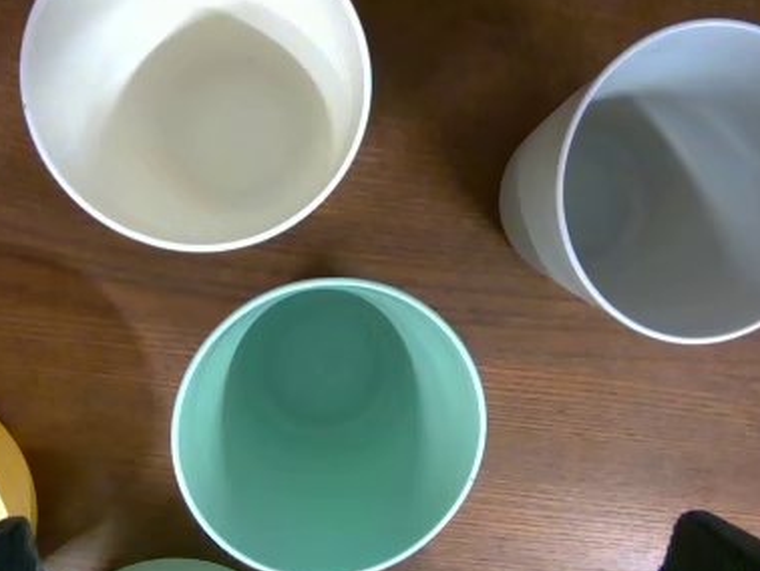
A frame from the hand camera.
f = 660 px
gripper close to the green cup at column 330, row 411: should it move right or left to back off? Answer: right
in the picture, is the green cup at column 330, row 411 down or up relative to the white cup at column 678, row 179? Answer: down
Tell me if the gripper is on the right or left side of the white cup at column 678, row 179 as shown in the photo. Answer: left
